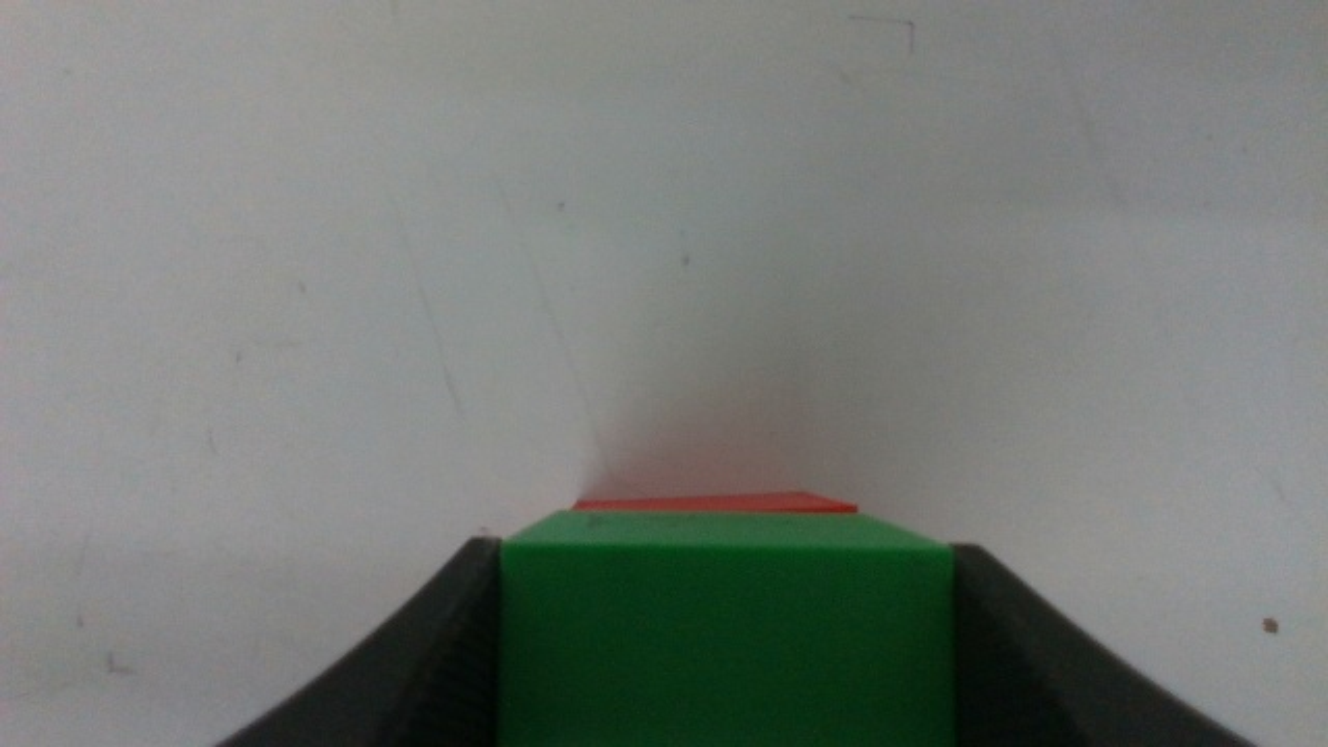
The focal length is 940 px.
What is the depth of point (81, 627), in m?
0.193
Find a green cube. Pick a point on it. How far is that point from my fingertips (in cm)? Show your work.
Where the fingertips would meet: pixel (708, 631), depth ≈ 11.9 cm
Green cube: pixel (712, 629), depth ≈ 10.4 cm
Forward = object depth − fingertip depth = 10.4 − 11.9 = -1.5 cm
Right of the fingertips ≈ 0.0 cm
Down from the fingertips ≈ -0.4 cm
Straight-line distance = √(forward² + right² + down²) = √((-1.5)² + 0.0² + (-0.4)²) = 1.6 cm
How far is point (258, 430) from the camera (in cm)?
19.9
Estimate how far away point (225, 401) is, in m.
0.199
